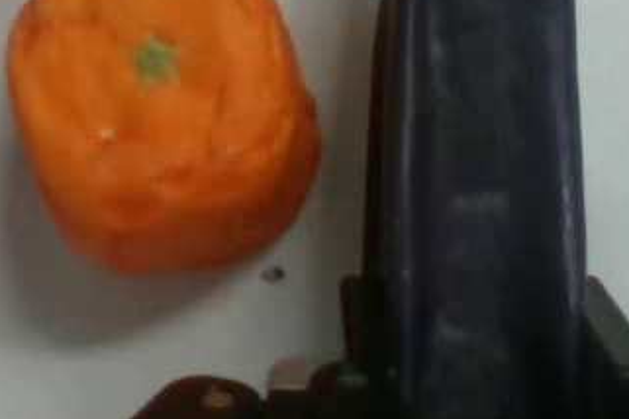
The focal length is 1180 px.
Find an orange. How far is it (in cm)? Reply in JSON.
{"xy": [163, 130], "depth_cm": 19.7}
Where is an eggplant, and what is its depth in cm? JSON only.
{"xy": [486, 110], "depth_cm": 17.7}
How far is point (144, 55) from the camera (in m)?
0.201
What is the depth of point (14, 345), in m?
0.242
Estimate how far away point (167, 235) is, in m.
0.203
